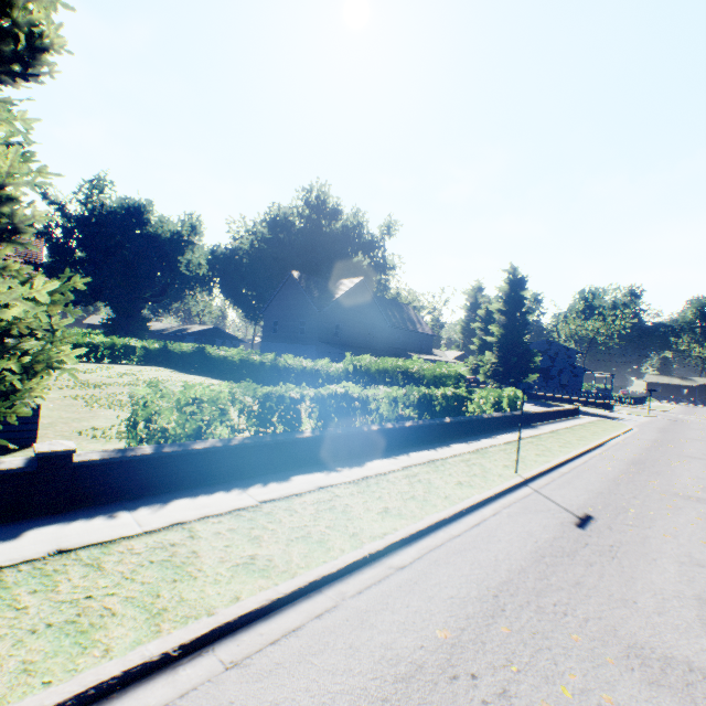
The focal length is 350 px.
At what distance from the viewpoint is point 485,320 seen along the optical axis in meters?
60.7

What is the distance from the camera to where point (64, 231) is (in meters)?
57.2

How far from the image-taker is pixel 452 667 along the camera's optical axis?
3205mm

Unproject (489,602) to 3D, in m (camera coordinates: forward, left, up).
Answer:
(4.16, -1.61, -2.94)

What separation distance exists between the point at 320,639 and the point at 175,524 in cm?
275

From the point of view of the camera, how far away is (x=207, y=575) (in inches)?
156

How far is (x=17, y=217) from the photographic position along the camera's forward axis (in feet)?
17.4

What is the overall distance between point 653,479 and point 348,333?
28589 mm

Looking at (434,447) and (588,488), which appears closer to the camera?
(588,488)

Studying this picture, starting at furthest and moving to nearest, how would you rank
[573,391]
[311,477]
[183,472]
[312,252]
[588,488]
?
[573,391] > [312,252] > [588,488] > [311,477] > [183,472]

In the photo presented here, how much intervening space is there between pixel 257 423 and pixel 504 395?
14.3 m

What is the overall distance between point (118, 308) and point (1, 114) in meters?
67.9

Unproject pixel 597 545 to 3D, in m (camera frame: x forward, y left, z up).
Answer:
(5.90, -4.09, -3.22)

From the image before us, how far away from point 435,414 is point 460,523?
7.58 m

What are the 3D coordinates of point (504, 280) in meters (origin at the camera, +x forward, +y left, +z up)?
(43.19, -18.56, 8.84)

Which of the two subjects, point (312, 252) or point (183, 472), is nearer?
point (183, 472)

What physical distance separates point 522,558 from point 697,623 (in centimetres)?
189

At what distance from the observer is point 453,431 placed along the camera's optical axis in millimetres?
13250

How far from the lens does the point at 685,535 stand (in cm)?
666

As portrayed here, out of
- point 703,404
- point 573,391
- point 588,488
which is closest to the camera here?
point 588,488

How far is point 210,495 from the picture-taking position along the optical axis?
19.9 ft

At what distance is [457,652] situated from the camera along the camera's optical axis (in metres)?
3.38
